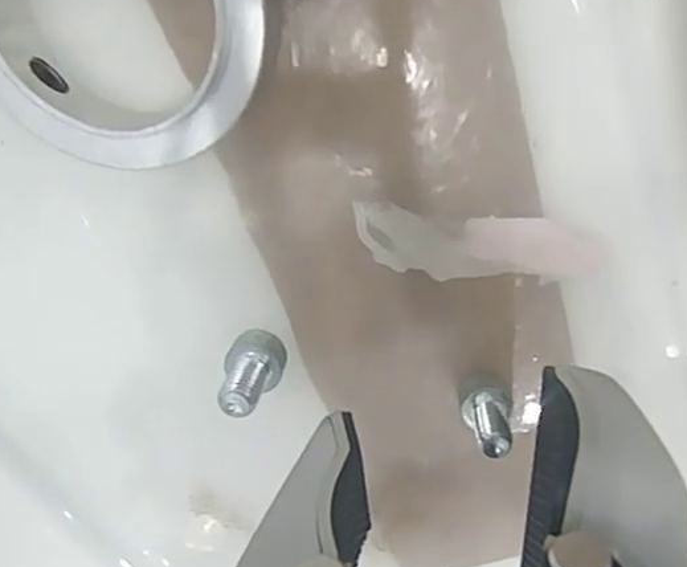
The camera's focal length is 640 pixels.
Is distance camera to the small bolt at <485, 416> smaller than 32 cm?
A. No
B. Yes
B. Yes
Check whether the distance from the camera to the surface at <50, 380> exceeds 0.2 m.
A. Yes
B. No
B. No
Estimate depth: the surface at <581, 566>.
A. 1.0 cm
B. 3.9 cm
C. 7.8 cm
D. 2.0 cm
C. 7.8 cm
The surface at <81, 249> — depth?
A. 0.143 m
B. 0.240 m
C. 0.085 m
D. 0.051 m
A. 0.143 m
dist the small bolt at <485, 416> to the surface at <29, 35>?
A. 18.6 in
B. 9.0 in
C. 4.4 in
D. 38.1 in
C. 4.4 in
